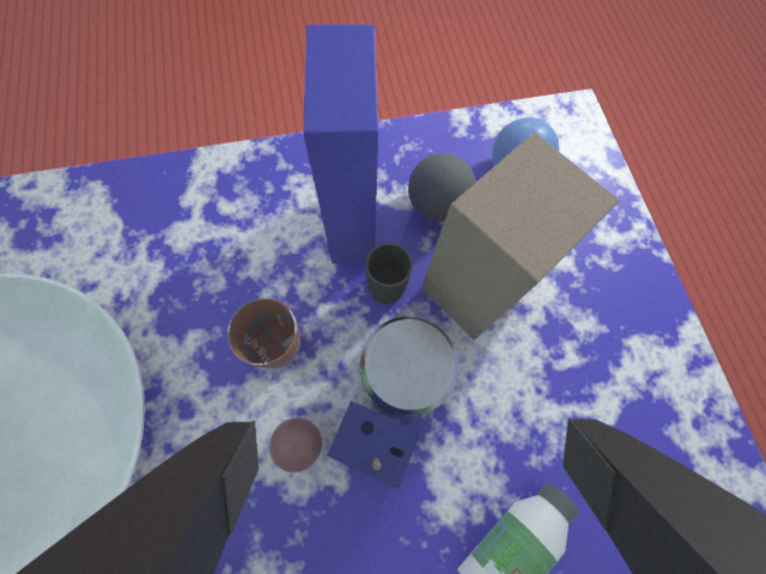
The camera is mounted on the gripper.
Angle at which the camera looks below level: 71 degrees
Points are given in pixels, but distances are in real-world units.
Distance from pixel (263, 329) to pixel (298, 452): 4.8 inches
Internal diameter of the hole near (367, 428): 0.4 inches
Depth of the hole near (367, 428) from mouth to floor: 0.3 inches
